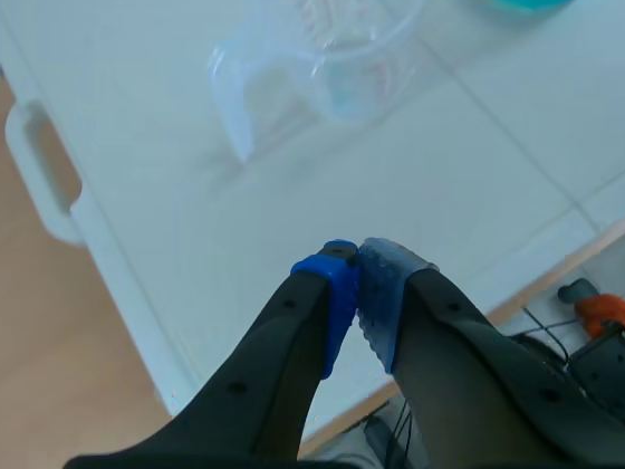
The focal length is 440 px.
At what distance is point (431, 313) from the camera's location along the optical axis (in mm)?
91

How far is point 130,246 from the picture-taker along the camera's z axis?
11.53 inches

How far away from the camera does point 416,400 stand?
101 millimetres

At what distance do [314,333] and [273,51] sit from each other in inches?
10.70

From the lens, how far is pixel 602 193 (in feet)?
0.824

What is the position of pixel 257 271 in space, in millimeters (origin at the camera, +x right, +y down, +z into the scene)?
(-34, 23, 274)

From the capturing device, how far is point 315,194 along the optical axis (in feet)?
0.927

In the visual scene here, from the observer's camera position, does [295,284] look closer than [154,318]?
Yes

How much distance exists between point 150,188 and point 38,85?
14.1cm

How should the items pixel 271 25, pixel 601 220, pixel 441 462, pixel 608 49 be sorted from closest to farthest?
pixel 441 462 < pixel 601 220 < pixel 608 49 < pixel 271 25

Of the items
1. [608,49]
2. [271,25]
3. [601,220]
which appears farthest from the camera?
[271,25]

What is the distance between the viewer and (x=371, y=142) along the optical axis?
28.6 centimetres

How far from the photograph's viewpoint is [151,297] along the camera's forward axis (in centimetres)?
27.9

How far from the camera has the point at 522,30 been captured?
29.0 cm

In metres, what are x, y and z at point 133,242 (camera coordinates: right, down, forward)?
(-0.119, 0.006, 0.293)

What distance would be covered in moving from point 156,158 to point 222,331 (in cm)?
13.3

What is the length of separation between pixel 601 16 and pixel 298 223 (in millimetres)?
239

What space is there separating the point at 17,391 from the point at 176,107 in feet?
1.162

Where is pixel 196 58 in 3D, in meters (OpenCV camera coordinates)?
(-0.086, -0.131, 0.330)

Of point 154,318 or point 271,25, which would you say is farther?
point 271,25

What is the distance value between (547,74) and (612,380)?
0.305 metres

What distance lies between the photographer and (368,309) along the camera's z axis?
0.407 ft

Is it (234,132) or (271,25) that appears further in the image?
(271,25)
